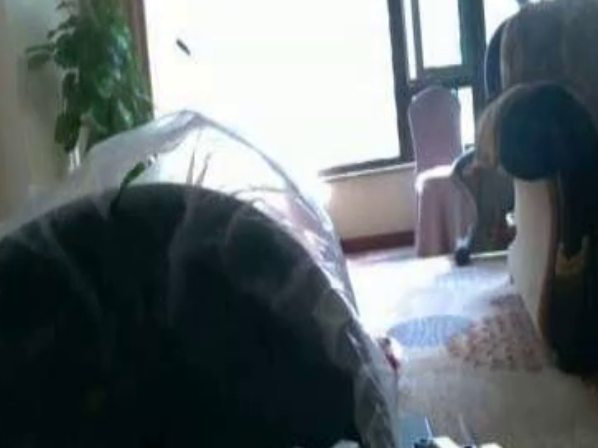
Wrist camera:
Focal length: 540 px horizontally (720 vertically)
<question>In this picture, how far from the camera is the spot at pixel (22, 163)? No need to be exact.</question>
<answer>378 centimetres.</answer>
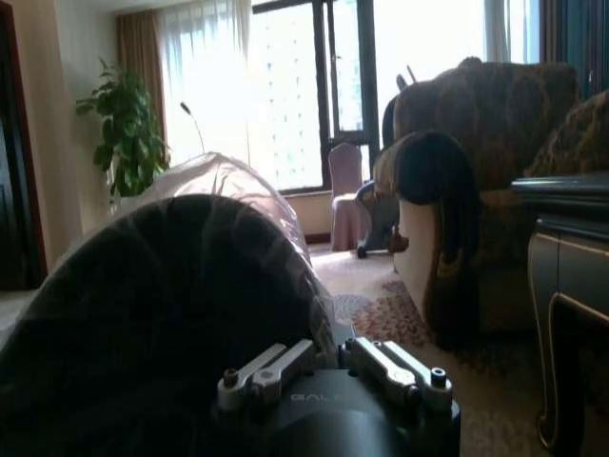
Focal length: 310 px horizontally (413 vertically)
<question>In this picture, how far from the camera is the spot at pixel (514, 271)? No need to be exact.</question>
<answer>113 centimetres.</answer>
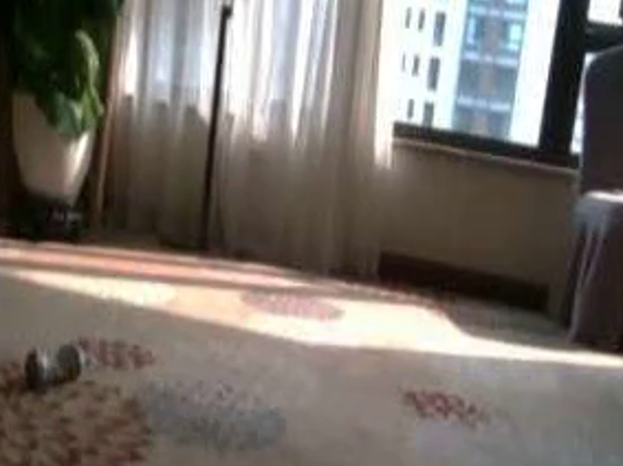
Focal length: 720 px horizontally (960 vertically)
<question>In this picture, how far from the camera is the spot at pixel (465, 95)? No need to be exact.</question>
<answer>337 centimetres.</answer>
